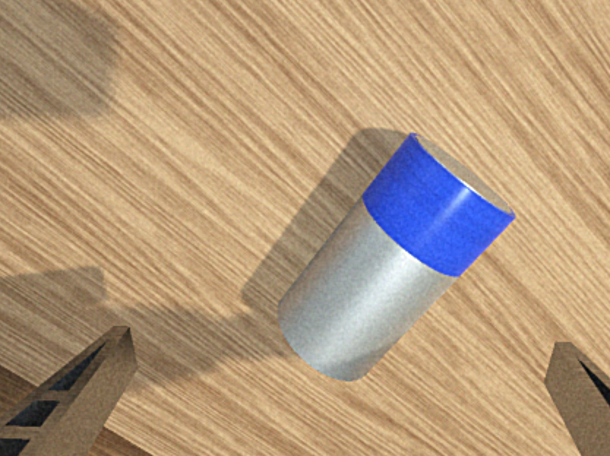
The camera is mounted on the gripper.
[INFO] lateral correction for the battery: right
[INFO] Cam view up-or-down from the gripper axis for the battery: up
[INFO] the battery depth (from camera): 104 mm
